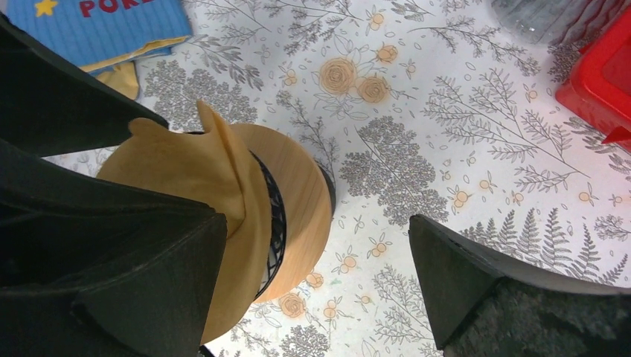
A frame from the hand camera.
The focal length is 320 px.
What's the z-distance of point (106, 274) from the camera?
3.1 inches
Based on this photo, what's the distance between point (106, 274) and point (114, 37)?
15.1 inches
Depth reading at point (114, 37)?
14.2 inches
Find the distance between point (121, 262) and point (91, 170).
15.5 inches
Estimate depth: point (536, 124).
12.0 inches
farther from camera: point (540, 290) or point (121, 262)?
Point (121, 262)
